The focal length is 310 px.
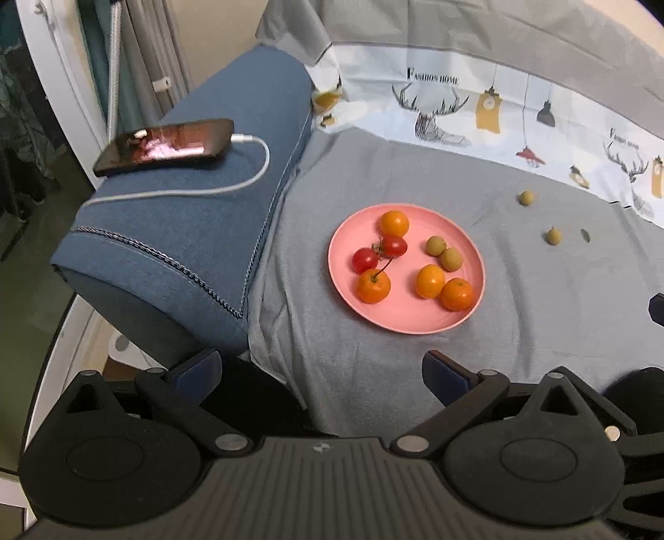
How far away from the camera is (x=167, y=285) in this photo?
0.223 meters

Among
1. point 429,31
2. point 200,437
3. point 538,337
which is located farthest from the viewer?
point 429,31

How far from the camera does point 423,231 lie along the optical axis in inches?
16.30

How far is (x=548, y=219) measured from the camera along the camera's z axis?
1.451 ft

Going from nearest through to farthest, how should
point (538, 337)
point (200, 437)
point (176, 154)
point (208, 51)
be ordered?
point (200, 437) → point (176, 154) → point (538, 337) → point (208, 51)

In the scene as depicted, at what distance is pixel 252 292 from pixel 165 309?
0.435 ft

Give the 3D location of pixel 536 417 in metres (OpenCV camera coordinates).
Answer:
(0.055, 0.036, 0.060)

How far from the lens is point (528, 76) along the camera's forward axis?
19.59 inches

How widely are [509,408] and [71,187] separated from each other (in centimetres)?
122.5

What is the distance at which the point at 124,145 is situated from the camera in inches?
11.09

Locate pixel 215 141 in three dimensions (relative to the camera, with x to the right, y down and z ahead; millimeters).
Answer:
(-112, -140, 282)

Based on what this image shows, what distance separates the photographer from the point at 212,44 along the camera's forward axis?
742mm

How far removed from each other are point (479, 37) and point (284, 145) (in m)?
0.530

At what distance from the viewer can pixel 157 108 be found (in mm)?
678

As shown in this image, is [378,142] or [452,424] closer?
[452,424]

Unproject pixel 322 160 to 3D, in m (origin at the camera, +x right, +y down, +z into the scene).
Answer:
(-0.004, -0.200, 0.500)

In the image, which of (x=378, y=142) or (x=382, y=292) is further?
(x=378, y=142)

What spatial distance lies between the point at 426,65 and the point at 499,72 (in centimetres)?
18.1

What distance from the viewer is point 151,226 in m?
0.235

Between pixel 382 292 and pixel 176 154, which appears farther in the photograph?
pixel 382 292

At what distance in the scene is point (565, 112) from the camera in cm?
52.0

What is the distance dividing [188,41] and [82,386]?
1118mm

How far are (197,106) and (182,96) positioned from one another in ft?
2.138
